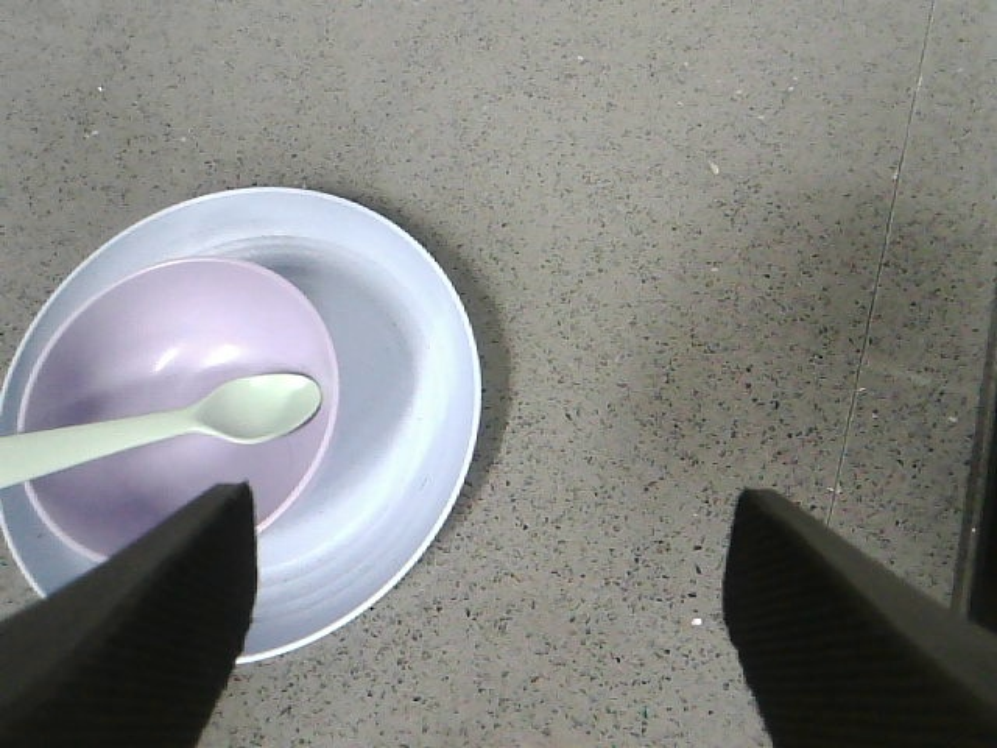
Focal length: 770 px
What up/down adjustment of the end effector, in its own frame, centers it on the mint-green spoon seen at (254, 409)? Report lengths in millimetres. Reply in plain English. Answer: The up/down move of the end effector in its own frame that lines it up with the mint-green spoon seen at (254, 409) is 86 millimetres down.
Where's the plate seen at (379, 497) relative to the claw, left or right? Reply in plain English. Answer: With respect to the fingers, the plate seen at (379, 497) is located on the left.
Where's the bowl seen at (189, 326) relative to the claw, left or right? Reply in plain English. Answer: With respect to the fingers, the bowl seen at (189, 326) is located on the left.
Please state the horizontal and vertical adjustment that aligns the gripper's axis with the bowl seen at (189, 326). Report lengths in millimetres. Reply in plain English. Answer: The sideways and vertical offset from the gripper's axis to the bowl seen at (189, 326) is 151 millimetres left and 57 millimetres down.
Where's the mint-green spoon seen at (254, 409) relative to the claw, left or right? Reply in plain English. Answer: With respect to the fingers, the mint-green spoon seen at (254, 409) is located on the left.
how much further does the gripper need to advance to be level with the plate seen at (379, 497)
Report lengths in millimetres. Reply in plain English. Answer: Counting only the direction the gripper points, the plate seen at (379, 497) is ahead of the jaw tips by 203 millimetres.
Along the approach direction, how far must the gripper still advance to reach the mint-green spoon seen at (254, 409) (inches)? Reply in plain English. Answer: Projected onto the approach axis, the distance from the fingertips to the mint-green spoon seen at (254, 409) comes to 9.0 inches.
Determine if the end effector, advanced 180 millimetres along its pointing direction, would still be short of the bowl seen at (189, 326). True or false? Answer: True
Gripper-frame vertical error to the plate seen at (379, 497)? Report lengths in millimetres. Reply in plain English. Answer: The up/down move of the end effector in its own frame that lines it up with the plate seen at (379, 497) is 119 millimetres down.
